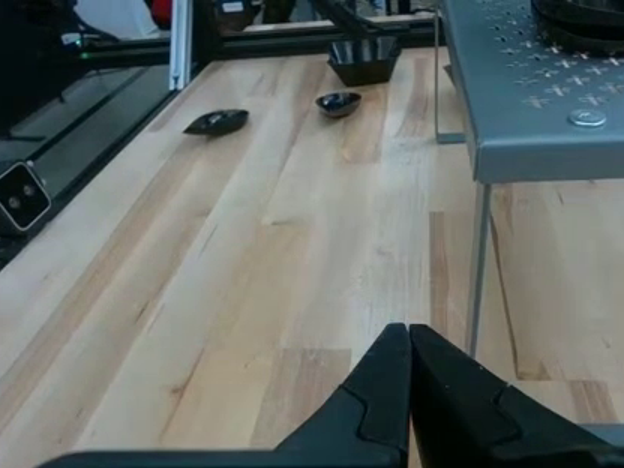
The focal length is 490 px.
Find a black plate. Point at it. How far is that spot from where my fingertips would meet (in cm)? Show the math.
Where the fingertips would meet: at (417, 351), depth ≈ 10.9 cm
Black plate: at (218, 122), depth ≈ 51.1 cm
Ahead = object depth - fingertip depth = 51.1 - 10.9 = 40.2 cm
Right of the fingertips ≈ -17.0 cm
Down from the fingertips ≈ -17.3 cm
Distance = √(ahead² + right² + down²) = √(40.2² + (-17.0)² + (-17.3)²) = 47.0 cm
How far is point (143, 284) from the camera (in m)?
0.338
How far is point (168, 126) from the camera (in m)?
0.545
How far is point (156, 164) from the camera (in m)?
0.476
